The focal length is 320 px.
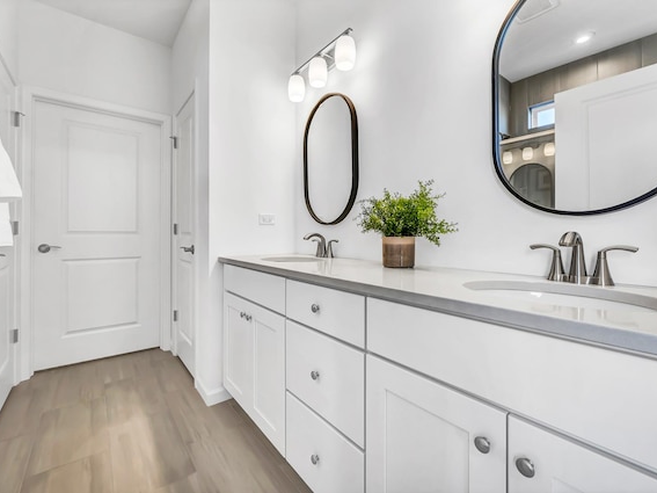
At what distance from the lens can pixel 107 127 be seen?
2517mm

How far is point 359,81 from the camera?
1754mm

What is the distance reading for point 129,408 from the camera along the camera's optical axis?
1.83 metres

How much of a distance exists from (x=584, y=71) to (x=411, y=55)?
2.29ft

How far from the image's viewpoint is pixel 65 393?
1987mm

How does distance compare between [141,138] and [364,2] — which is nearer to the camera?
[364,2]

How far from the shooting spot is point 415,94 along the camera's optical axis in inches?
57.1

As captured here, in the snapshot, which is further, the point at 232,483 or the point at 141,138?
the point at 141,138

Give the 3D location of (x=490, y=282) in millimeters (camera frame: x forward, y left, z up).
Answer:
(1009, -498, -111)

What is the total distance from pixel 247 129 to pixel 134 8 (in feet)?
4.44

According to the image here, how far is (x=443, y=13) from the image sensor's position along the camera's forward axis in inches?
52.6

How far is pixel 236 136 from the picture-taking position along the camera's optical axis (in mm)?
1993

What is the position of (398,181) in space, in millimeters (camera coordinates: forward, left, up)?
(1541, -329, 308)

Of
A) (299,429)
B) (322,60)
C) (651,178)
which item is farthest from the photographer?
(322,60)

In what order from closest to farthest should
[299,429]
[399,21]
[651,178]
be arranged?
[651,178], [299,429], [399,21]

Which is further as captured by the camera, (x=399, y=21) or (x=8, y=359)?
(x=8, y=359)

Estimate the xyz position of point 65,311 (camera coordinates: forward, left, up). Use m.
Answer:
(2.37, 2.00, -0.49)

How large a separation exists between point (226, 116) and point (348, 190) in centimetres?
89

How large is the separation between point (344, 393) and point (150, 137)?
107 inches

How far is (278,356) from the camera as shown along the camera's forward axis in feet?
4.44

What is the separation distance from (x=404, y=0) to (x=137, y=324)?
2921 mm

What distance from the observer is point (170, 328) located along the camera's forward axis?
2727mm

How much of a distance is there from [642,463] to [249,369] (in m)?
1.44
